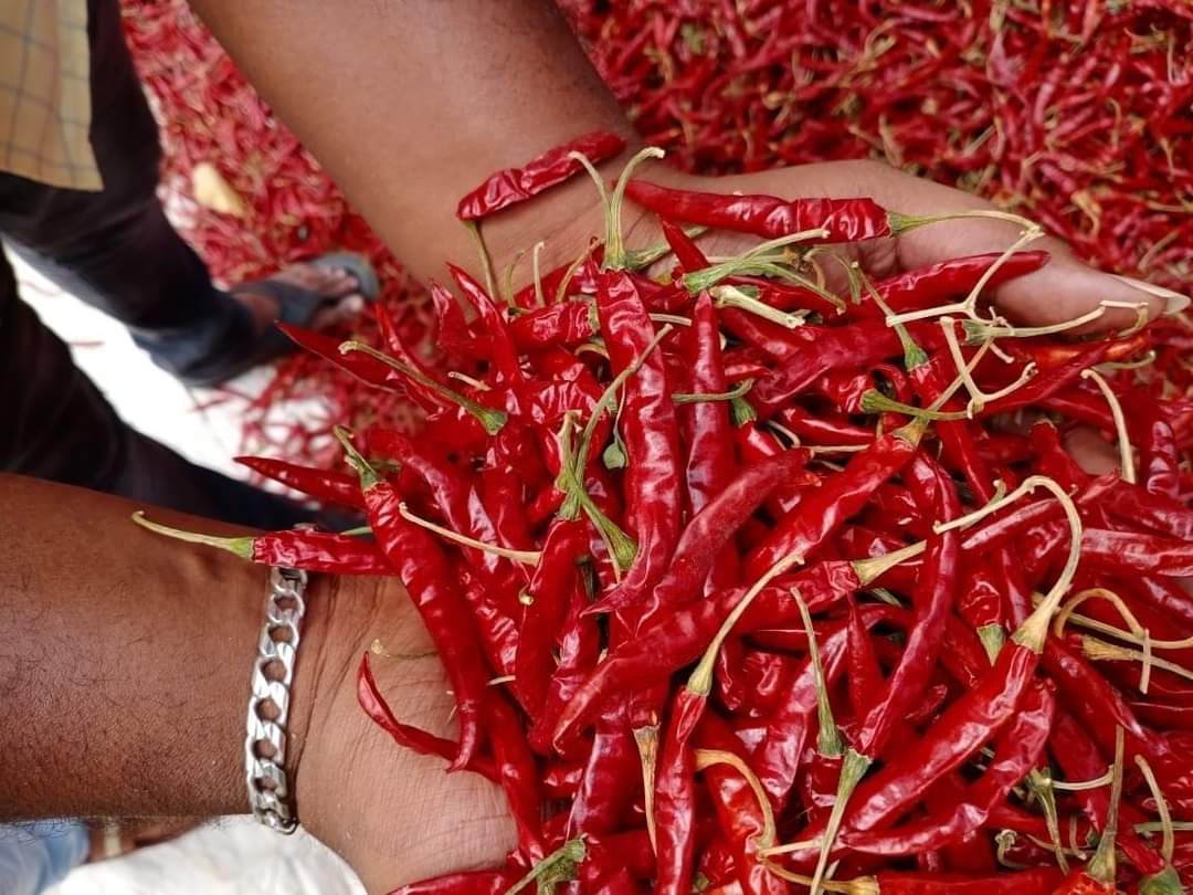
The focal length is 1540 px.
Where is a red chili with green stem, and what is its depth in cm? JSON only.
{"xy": [963, 716], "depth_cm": 34.3}
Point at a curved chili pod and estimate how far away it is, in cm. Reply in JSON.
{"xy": [766, 211], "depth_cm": 40.3}
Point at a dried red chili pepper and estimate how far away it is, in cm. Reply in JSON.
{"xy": [642, 435], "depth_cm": 36.5}
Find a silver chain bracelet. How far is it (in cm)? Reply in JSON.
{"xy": [273, 702], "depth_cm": 38.1}
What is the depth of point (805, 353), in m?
0.379
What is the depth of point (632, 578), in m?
0.353
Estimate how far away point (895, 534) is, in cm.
37.7
